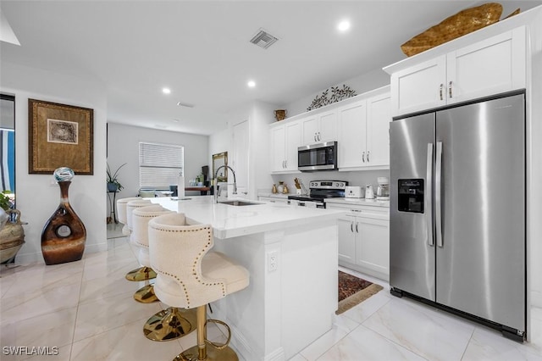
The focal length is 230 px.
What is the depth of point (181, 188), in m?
3.186
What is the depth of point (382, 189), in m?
3.090
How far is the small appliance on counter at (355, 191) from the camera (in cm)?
336.7
